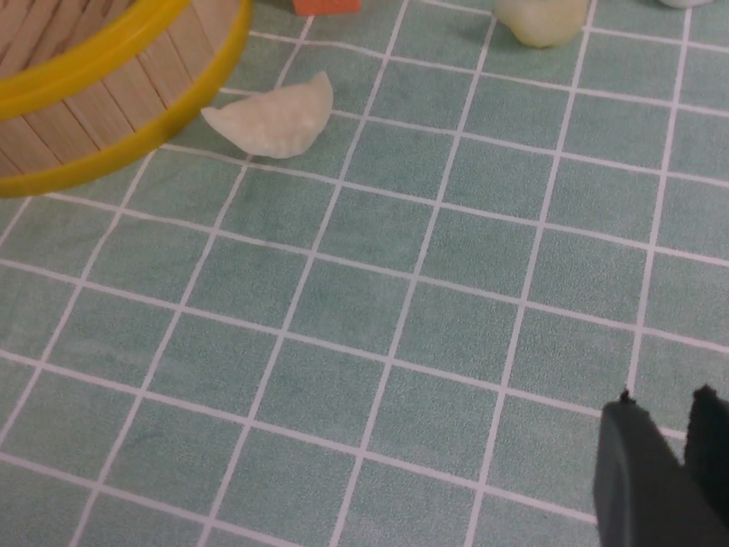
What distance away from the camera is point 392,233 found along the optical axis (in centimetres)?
32.0

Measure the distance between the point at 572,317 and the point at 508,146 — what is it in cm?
9.4

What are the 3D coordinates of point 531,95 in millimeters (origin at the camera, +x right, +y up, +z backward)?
(84, 90, -345)

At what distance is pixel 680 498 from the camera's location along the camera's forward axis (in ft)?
0.269

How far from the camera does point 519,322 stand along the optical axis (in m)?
0.293

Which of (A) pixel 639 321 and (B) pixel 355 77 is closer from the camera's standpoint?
(A) pixel 639 321

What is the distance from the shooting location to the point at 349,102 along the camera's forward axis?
14.06 inches

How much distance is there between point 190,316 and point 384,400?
9.7cm

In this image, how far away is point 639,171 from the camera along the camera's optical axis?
31.8 centimetres

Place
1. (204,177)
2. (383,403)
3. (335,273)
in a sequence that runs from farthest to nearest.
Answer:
(204,177), (335,273), (383,403)

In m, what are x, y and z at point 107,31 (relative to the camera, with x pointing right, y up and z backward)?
(-0.109, 0.103, -0.301)

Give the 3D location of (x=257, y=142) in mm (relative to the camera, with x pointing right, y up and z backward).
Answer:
(-51, 62, -331)

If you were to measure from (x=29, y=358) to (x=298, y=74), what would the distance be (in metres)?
0.191

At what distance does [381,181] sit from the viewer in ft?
1.095

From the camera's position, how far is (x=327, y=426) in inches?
11.18

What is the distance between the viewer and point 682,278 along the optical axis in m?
0.292

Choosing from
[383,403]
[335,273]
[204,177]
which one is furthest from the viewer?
[204,177]

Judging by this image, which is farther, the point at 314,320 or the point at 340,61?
the point at 340,61

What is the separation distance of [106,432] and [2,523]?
0.169 ft

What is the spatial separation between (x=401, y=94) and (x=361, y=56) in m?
0.035

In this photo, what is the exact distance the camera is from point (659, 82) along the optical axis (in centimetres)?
33.9

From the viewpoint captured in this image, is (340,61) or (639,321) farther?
(340,61)
